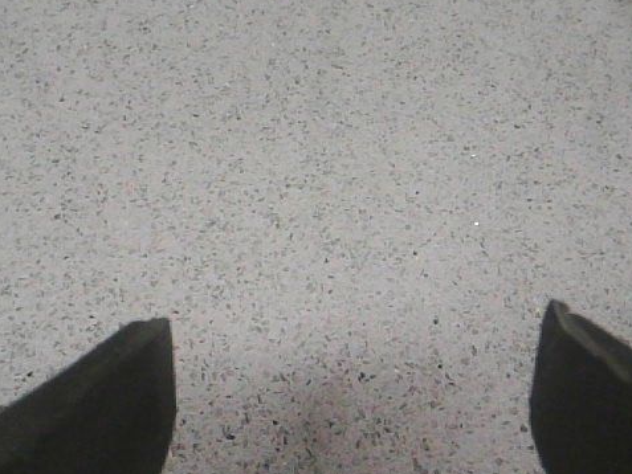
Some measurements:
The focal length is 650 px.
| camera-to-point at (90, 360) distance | 96 mm |
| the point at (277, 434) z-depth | 261 mm |
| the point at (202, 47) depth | 346 mm |
